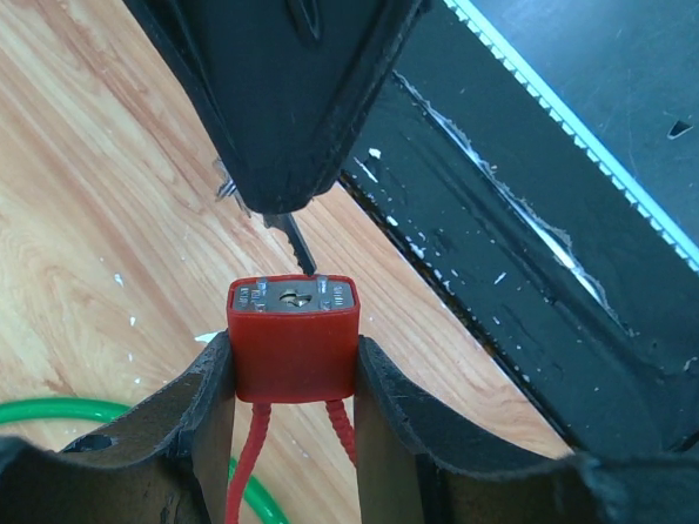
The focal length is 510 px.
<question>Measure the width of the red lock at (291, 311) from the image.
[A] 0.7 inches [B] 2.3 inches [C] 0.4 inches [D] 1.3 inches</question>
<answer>D</answer>
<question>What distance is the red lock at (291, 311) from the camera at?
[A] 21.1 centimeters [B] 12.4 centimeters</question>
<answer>B</answer>
